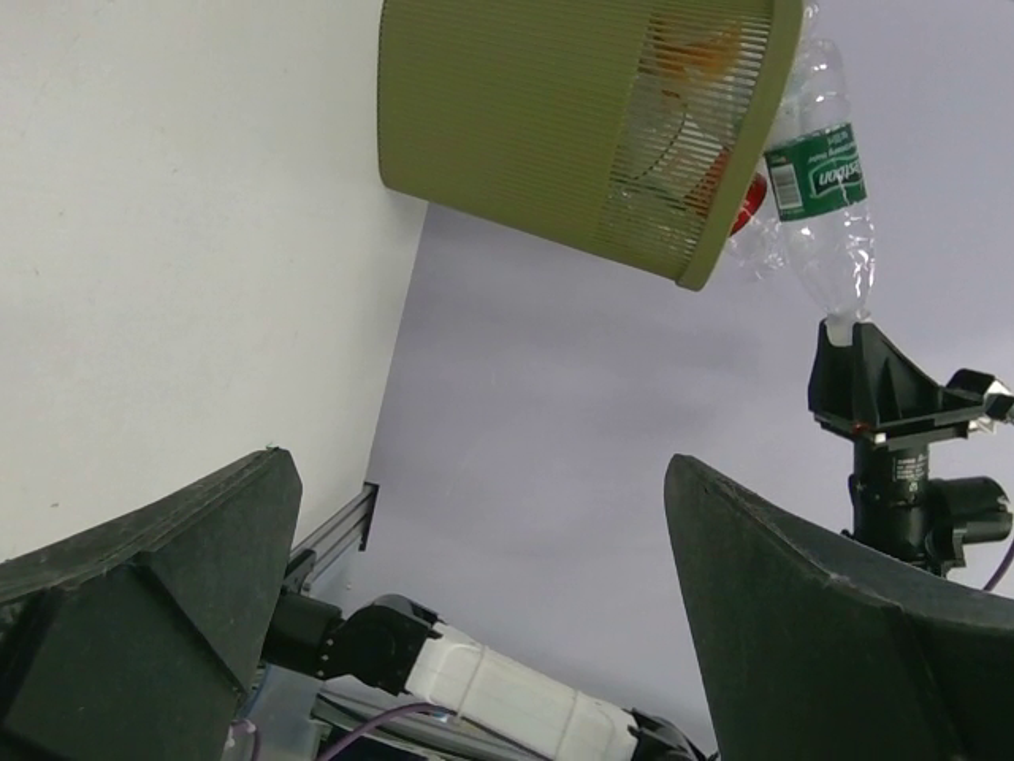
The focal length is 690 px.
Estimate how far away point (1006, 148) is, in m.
0.763
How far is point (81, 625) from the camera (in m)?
0.074
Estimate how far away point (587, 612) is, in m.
0.911
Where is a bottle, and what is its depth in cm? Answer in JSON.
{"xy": [815, 151], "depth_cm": 51.3}
